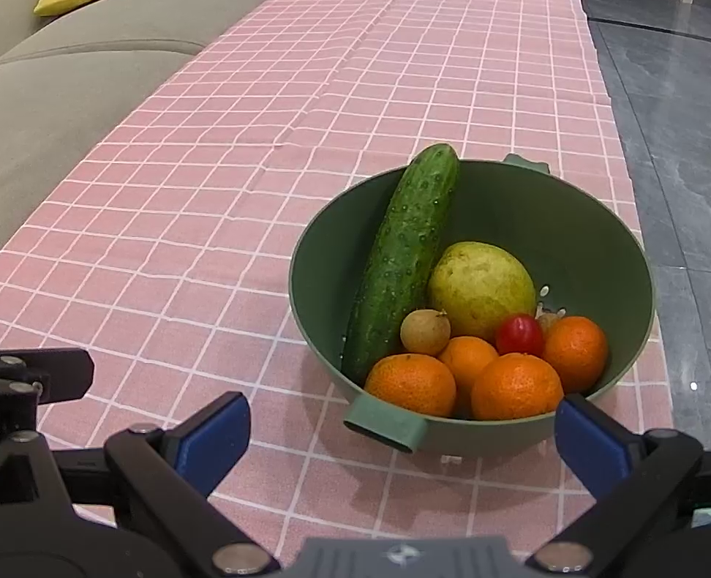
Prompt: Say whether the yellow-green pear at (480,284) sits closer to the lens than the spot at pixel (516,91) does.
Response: yes

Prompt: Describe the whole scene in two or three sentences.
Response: A green bowl holding a cucumber, several orange citrus fruits, a yellow-green fruit, a small red fruit and a small tan fruit sits on a pink cloth with a white grid. Dark gripper jaws with blue pads reach in from the bottom of the view. A grey-beige sofa is on the left and grey floor tiles are on the right.

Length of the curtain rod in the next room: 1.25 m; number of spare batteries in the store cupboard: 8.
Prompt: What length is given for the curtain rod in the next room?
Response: 1.25 m

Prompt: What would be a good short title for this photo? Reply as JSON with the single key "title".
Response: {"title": "Bowl of Produce on a Pink Checked Cloth"}

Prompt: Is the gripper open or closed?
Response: The gripper is open.

